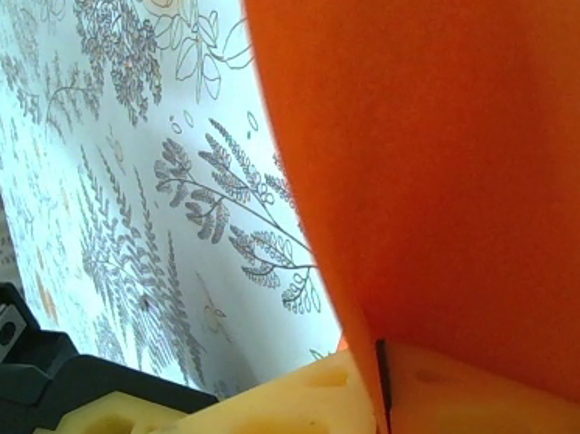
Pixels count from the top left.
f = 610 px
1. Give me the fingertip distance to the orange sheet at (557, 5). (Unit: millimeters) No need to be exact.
About 61 mm.
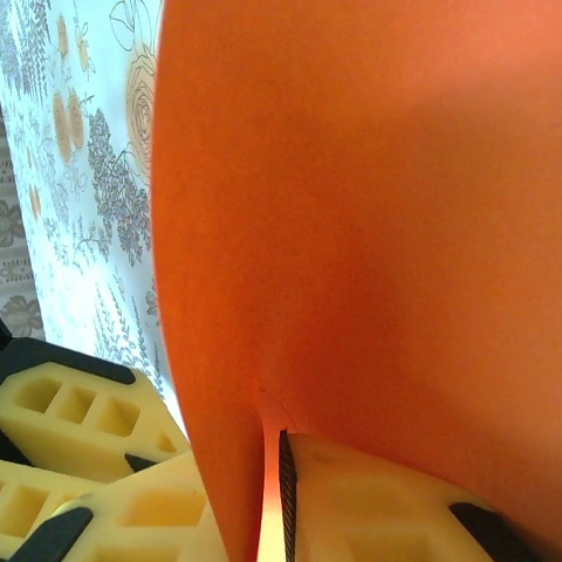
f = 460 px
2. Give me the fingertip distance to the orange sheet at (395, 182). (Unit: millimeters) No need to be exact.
About 60 mm.
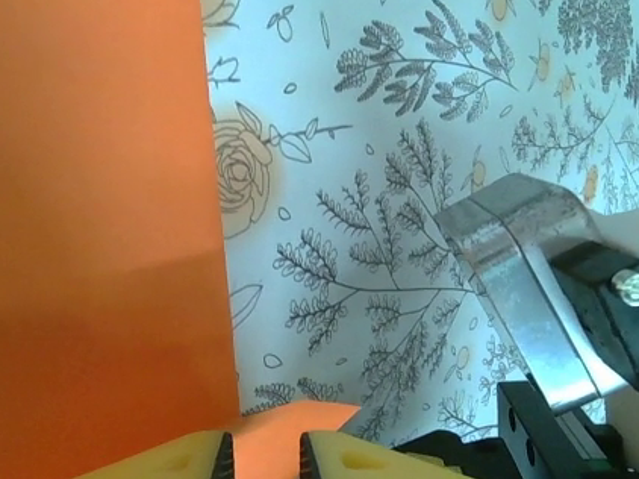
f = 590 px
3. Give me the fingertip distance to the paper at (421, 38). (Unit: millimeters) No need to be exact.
About 135 mm.
